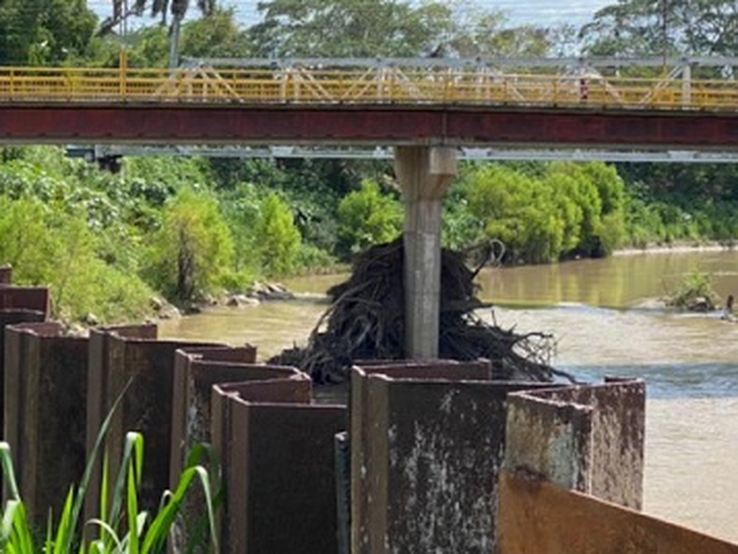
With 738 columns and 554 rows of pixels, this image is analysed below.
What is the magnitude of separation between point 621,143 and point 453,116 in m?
4.13

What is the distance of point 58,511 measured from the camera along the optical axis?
22.7 feet

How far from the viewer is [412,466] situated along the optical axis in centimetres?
395

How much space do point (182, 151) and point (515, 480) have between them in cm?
3966

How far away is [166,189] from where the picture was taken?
60.2 meters

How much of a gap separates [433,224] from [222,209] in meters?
27.4

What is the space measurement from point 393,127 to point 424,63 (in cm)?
577

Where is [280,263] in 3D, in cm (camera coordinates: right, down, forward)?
(-293, -45, 5845)

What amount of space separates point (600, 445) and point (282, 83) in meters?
34.6

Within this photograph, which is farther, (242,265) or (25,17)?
(25,17)

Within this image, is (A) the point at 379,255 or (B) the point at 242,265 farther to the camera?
(B) the point at 242,265

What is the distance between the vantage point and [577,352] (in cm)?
4092

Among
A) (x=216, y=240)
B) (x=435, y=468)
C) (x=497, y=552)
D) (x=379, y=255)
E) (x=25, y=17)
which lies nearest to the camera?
(x=497, y=552)

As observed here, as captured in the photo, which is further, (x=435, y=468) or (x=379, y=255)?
(x=379, y=255)

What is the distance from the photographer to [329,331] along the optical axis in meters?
34.2

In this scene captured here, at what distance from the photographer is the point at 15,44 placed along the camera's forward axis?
68.8 meters

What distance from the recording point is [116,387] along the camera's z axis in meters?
6.38

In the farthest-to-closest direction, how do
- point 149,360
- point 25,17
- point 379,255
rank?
point 25,17 > point 379,255 > point 149,360

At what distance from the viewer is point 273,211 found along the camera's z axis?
59.3 meters

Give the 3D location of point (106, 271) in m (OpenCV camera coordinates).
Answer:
(-6.37, -0.13, 42.74)

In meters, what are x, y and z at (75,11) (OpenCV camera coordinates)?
(-11.98, -10.87, 71.97)

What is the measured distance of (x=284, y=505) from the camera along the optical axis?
511 centimetres

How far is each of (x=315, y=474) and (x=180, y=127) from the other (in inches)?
1269
